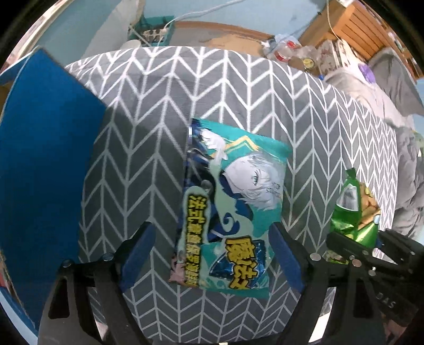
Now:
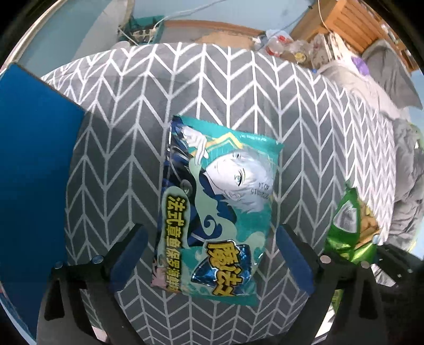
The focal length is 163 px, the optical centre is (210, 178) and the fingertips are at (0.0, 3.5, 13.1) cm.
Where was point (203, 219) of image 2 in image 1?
[222, 216]
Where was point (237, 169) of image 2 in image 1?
[253, 170]
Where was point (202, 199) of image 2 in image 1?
[221, 197]
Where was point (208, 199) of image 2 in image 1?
[227, 198]
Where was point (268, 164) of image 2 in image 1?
[279, 166]
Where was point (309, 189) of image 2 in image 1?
[318, 191]
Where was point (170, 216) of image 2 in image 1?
[191, 214]
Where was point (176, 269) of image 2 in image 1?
[195, 264]
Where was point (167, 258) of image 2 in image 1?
[187, 253]
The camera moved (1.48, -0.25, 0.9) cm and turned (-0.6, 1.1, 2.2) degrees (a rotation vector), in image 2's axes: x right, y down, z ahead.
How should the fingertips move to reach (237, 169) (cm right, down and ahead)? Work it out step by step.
In image 1: (253, 170)
Lens distortion: too large to triangulate
Depth ≈ 11.8 cm
Right of the camera = (x − centre x) × depth / focal length = (237 − 210) × 11.8 / 163 = 2.0 cm
Down from the camera = (y − centre y) × depth / focal length = (169 − 178) × 11.8 / 163 = -0.7 cm
From the fingertips = (right, down, depth) − fingertips = (2.0, -0.7, 11.8) − (0.0, 3.5, 13.1) = (2.0, -4.2, -1.3) cm
Between the fingers? no
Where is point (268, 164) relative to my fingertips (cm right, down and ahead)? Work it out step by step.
In image 1: (279, 166)
Lens distortion: too large to triangulate
Depth ≈ 12.1 cm
Right of the camera ≈ 4.5 cm
Down from the camera ≈ -1.0 cm
From the fingertips = (right, down, depth) − fingertips = (4.5, -1.0, 12.1) − (0.0, 3.5, 13.1) = (4.5, -4.5, -1.0) cm
Between the fingers? no
